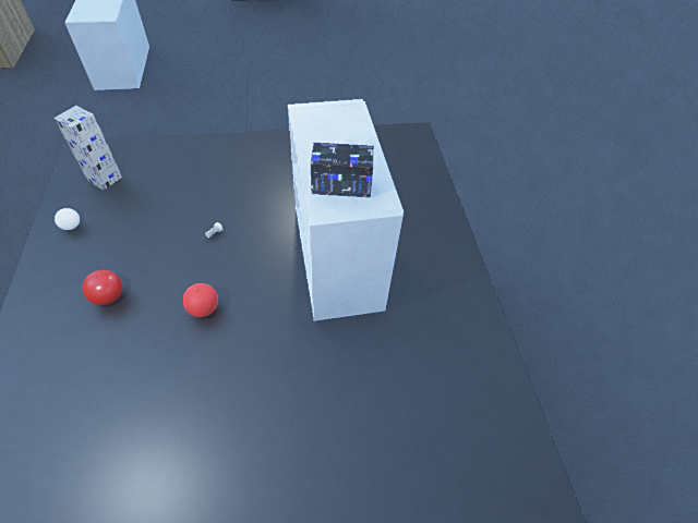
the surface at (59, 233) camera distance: 1.2 metres
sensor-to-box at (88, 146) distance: 1.2 metres
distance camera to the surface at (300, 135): 1.0 metres
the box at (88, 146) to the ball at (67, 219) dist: 0.2 metres
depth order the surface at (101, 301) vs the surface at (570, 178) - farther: the surface at (570, 178)
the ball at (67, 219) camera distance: 1.2 metres
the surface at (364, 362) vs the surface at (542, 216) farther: the surface at (542, 216)
